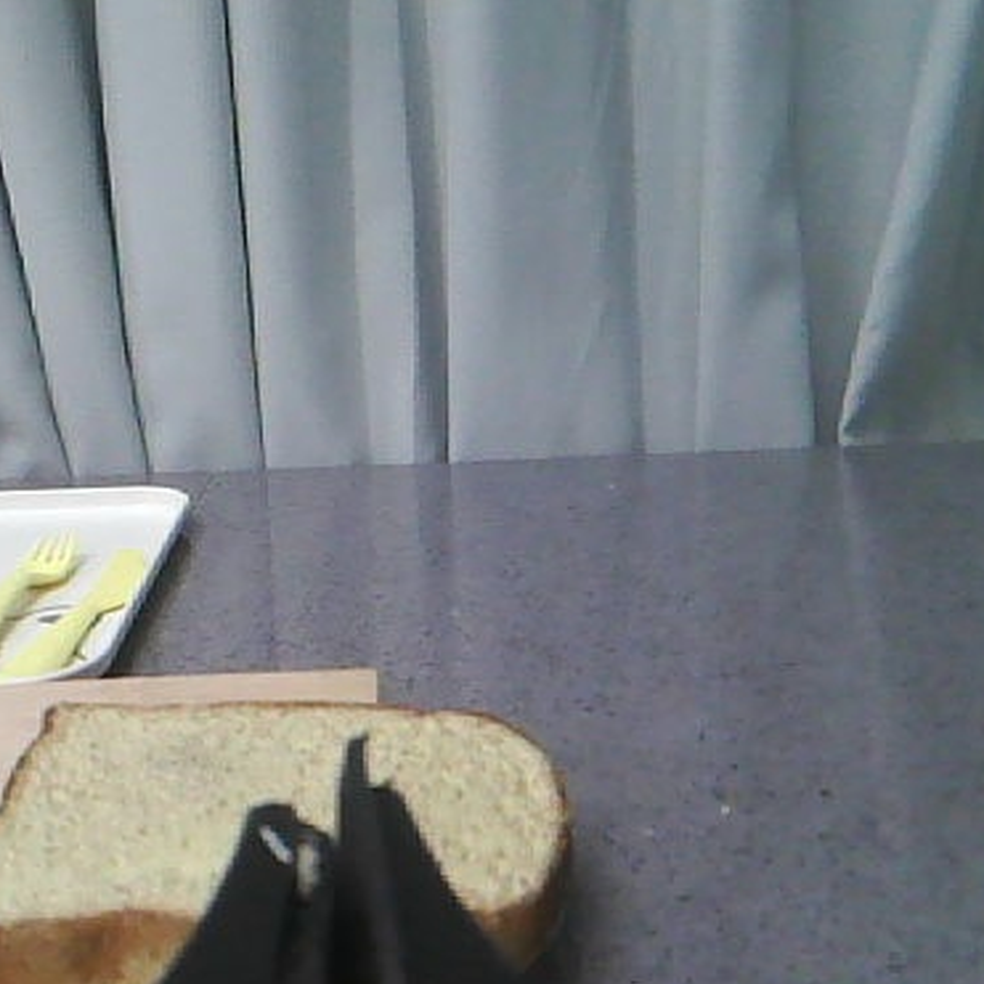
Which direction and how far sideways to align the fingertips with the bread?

left by 2.1 inches

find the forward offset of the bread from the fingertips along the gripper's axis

5.5 inches

